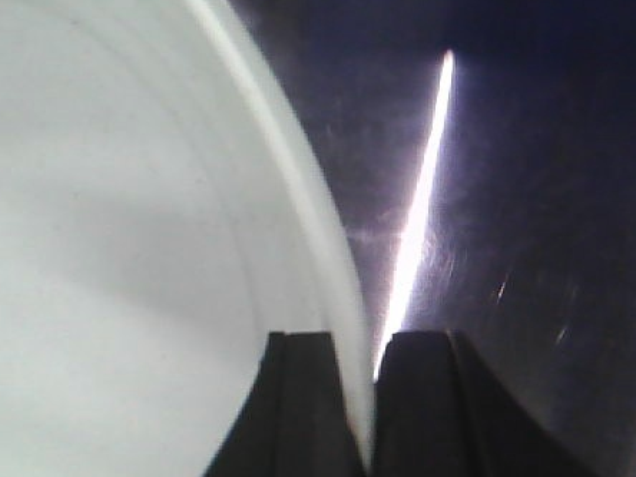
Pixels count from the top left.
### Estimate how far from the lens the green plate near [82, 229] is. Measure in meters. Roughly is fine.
0.15 meters from the camera.

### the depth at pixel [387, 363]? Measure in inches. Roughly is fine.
Approximately 4 inches.

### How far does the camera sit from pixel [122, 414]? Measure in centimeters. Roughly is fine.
About 15 centimeters.

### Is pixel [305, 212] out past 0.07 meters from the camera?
Yes

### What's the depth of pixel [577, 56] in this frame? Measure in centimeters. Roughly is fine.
The camera is 39 centimeters from pixel [577, 56].

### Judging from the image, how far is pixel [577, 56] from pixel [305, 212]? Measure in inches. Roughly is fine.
Straight line: 13 inches.

